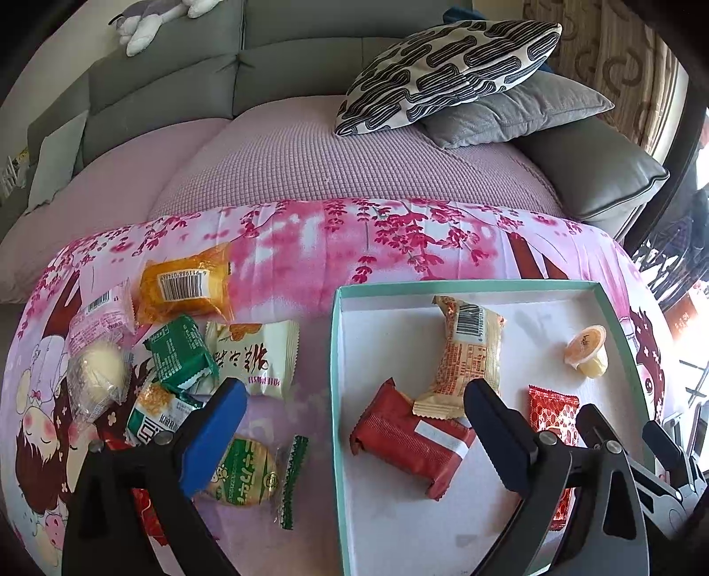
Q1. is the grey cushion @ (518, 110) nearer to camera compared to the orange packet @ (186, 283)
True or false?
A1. False

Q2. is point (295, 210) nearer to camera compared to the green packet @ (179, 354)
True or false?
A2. False

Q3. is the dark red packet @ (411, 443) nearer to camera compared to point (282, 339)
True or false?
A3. True

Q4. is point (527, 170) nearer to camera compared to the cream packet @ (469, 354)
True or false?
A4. False

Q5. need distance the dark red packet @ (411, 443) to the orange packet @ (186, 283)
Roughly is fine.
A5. 0.20 metres

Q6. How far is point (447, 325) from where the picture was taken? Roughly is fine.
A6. 0.18 metres

